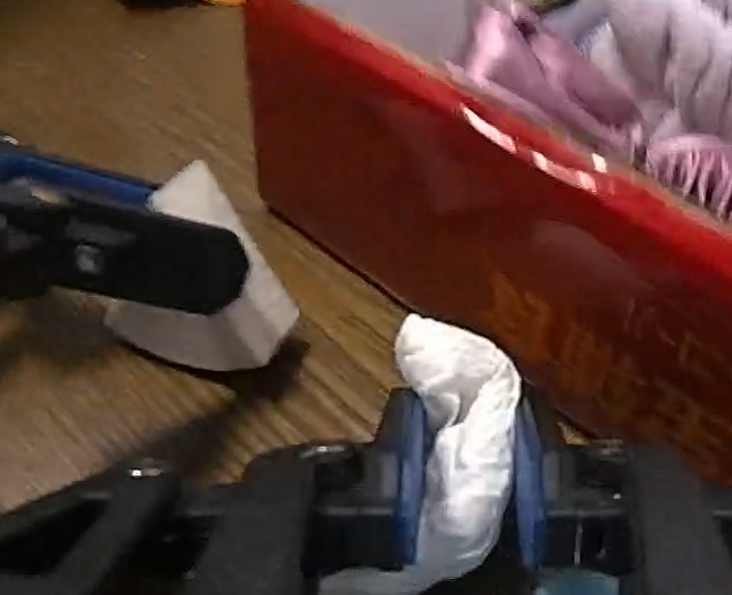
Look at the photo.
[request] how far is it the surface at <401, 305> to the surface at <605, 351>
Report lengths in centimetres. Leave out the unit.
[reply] 6.6
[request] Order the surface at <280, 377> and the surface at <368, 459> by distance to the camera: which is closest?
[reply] surface at <368, 459>
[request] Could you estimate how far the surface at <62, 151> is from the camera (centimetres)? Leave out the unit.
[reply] 26.5
